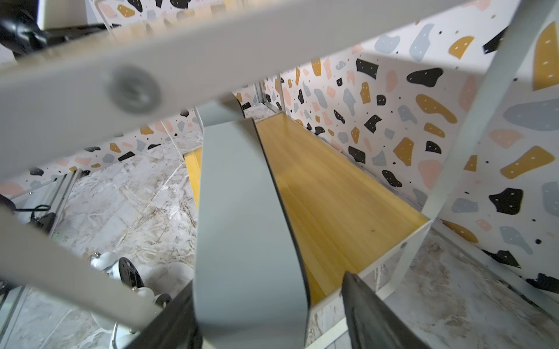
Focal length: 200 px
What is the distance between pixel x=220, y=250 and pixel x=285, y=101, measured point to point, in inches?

Around 27.9 inches.

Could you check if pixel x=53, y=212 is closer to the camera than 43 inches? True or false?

True.

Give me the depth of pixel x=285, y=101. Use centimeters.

Around 72.9 centimeters.

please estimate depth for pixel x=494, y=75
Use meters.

Around 0.111 meters.

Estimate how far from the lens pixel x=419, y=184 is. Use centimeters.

Around 37.8 centimeters.

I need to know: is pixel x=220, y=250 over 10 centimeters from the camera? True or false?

False.

